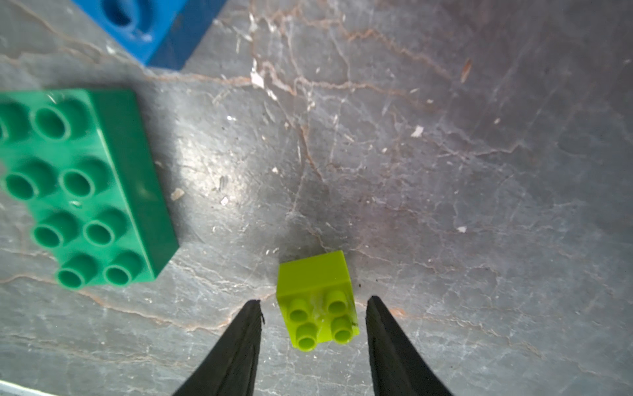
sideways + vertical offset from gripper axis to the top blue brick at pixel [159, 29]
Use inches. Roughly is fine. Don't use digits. two inches left, then four inches up
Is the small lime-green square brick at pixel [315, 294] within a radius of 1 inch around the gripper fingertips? yep
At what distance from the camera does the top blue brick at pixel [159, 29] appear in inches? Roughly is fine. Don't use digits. two inches
